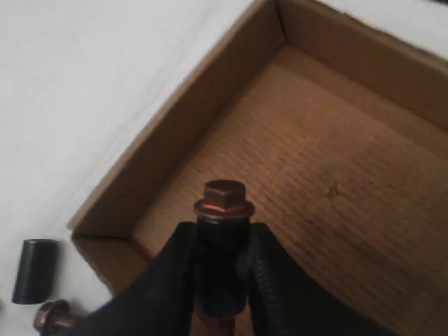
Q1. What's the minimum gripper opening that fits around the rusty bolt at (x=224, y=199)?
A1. Roughly 1.6 cm.

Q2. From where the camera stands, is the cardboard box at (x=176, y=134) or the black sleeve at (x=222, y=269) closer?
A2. The black sleeve.

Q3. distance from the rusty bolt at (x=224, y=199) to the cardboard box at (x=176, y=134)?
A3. Roughly 8.2 cm.

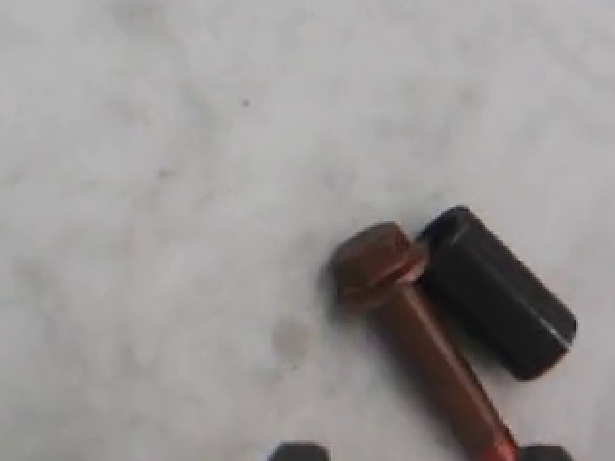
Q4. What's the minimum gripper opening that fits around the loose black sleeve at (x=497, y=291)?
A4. Roughly 1.7 cm.

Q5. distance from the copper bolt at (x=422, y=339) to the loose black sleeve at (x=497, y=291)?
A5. Roughly 1.7 cm.

